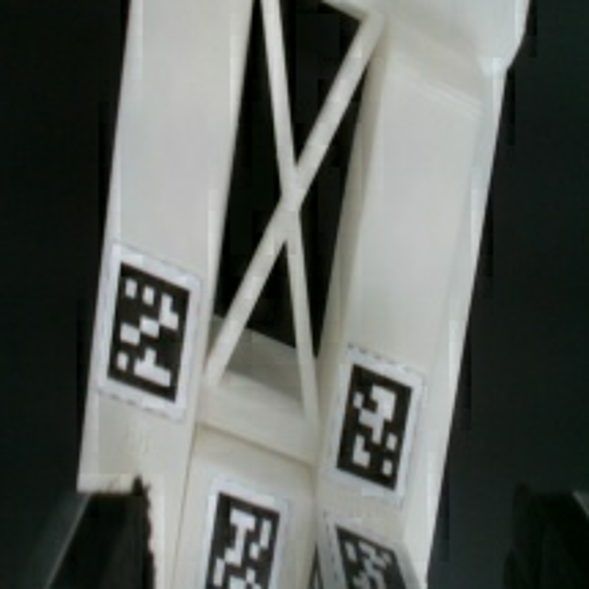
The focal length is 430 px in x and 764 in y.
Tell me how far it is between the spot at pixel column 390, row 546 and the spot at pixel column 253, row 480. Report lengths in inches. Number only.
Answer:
1.7
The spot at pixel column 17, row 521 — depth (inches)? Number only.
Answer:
9.1
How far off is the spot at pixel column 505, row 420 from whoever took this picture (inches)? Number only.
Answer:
9.5
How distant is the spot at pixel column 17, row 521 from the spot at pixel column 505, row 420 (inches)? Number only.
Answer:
10.5
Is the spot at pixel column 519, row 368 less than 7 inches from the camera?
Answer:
No
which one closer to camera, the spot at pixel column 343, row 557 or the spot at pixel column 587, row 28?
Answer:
spot at pixel column 343, row 557
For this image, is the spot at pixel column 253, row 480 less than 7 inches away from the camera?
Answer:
Yes
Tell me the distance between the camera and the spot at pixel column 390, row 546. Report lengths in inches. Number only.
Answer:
5.3
